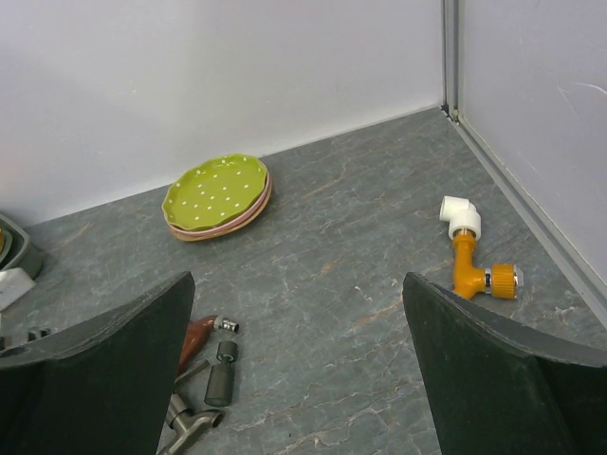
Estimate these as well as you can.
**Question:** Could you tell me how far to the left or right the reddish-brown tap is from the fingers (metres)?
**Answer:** Left by 0.129 meters.

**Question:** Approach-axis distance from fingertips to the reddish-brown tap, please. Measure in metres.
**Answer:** 0.129 meters.

